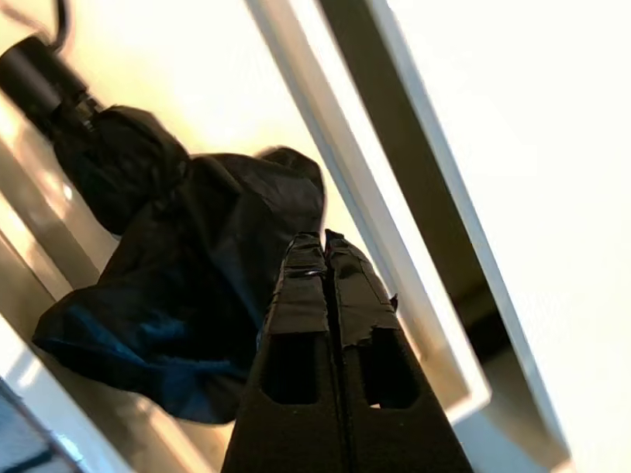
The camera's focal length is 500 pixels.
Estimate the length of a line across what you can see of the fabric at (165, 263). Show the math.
Actual span ≈ 12.5 cm
Edges: (132, 391), (193, 156)
Span in pixels = sqrt((193 - 132)^2 + (391 - 156)^2) = 243 px
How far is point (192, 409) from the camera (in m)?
0.25
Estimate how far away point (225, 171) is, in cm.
25.4
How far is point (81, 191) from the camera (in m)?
0.28
